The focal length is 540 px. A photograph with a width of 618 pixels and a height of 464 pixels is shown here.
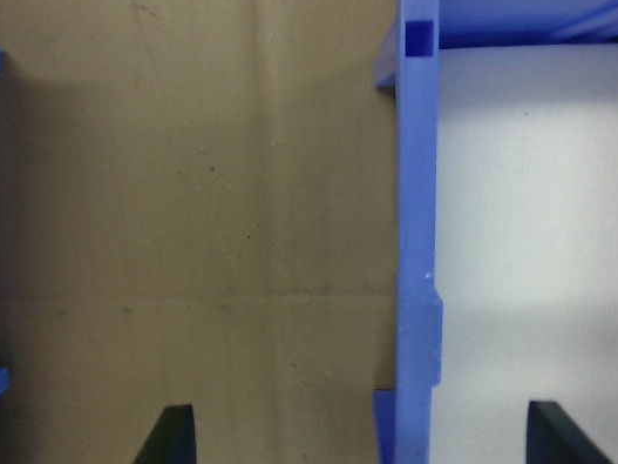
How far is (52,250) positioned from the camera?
32.5 cm

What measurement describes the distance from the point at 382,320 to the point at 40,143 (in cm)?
22.2

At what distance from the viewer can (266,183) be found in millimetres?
308

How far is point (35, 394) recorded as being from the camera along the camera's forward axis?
13.59 inches

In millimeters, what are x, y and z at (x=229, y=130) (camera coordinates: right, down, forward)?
(-45, -57, 304)

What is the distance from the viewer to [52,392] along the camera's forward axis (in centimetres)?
34.4

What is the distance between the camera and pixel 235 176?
0.31 meters

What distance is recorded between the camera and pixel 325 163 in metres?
0.30

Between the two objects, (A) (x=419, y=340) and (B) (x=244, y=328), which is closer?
(A) (x=419, y=340)

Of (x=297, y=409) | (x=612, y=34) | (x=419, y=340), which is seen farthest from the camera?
(x=297, y=409)

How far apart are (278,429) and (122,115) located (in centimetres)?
20.9

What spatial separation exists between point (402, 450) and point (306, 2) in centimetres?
22.3

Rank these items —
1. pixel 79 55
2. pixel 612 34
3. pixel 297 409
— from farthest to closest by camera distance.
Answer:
pixel 297 409, pixel 79 55, pixel 612 34

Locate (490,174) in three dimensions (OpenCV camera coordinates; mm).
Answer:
(100, -32, 297)

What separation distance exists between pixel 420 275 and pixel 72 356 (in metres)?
0.25

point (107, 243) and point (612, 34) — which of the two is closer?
point (612, 34)

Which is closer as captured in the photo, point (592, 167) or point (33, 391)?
point (592, 167)

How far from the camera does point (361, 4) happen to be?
285 mm

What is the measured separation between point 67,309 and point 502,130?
0.899ft

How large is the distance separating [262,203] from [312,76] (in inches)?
2.99

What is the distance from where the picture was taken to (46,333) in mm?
336

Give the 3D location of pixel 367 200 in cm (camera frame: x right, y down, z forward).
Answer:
(3.3, -1.8, 30.6)

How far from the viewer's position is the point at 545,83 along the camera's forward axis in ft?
0.94
